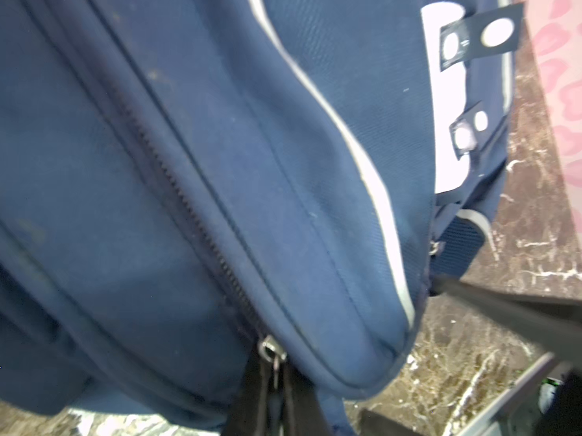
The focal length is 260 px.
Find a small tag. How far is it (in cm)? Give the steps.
Pixel: (484, 34)
Edge pixels: (439, 47), (520, 25)
Span in pixels = √((520 − 439)² + (47 − 25)²) = 84 px
Real span ≈ 5.3 cm
Distance from the camera = focal length × real span / span in pixels = 260 × 5.3 / 84 = 16.4 cm
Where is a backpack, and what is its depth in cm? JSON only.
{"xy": [206, 155], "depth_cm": 6.1}
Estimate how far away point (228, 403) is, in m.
0.088
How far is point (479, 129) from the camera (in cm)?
15.7
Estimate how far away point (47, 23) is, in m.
0.064
